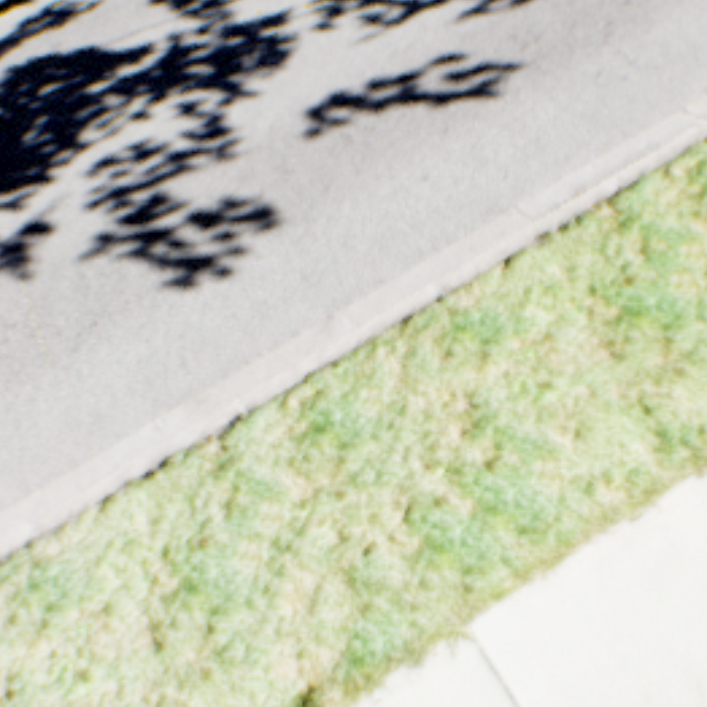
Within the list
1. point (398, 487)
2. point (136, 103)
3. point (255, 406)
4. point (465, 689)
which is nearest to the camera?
point (465, 689)

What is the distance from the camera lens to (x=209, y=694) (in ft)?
12.5

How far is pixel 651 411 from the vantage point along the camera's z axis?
13.2 feet

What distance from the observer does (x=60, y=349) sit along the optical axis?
250 inches

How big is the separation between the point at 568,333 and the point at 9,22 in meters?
9.46

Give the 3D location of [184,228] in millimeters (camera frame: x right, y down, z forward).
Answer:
(-1218, -893, 6885)

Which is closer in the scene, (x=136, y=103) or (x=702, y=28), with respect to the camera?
(x=702, y=28)

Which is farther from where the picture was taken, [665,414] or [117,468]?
[117,468]

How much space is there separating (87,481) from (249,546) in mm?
1423

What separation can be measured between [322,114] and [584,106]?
2200 mm

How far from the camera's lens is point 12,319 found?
6810mm

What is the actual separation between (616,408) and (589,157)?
7.54ft

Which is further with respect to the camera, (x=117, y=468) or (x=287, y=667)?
(x=117, y=468)

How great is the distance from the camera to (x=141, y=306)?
20.9 feet

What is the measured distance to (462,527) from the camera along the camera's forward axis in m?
3.95

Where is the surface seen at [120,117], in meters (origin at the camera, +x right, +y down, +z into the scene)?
(-2.07, -2.09, 8.61)

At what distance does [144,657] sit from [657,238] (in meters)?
3.50

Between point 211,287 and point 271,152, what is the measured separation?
5.06 feet

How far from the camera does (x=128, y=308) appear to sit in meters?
6.40

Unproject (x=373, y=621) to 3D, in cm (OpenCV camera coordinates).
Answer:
(10, 121, 377)

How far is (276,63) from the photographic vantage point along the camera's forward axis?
831 centimetres

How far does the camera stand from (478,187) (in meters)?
5.97

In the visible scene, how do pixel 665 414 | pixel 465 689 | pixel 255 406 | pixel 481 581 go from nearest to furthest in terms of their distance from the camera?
pixel 465 689, pixel 481 581, pixel 665 414, pixel 255 406
